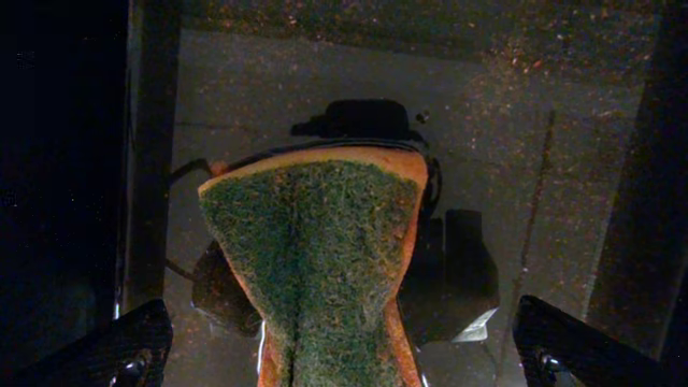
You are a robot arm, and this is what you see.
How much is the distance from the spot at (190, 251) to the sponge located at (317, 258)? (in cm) 4.8 cm
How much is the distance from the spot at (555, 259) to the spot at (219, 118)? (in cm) 11.1 cm
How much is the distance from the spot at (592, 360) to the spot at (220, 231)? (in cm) 8.6 cm
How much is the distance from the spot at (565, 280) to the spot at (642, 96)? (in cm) 5.8 cm
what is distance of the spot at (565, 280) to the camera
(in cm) 10.8 cm
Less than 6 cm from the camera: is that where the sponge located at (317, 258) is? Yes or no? no
